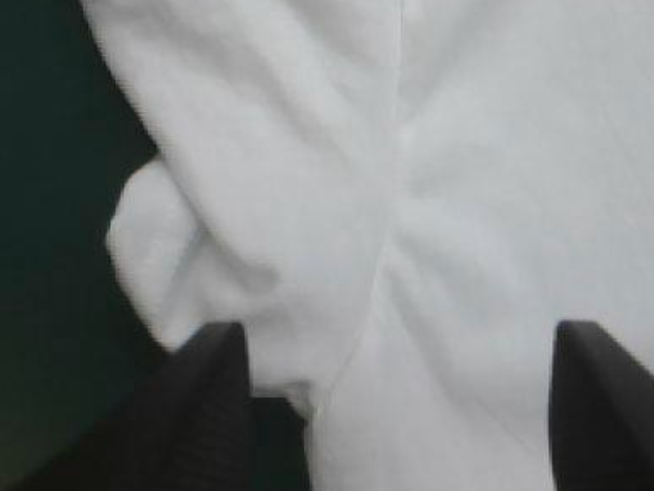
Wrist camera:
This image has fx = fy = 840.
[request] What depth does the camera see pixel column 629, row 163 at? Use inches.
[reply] 9.0 in, roughly.
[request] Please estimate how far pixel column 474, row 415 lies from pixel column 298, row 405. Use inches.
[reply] Approximately 1.8 in.
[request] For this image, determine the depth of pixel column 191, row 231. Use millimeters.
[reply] It's 213 mm away.
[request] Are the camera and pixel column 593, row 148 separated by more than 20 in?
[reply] no
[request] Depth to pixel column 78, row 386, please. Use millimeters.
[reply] 227 mm or so.
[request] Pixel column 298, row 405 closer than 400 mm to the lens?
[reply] yes
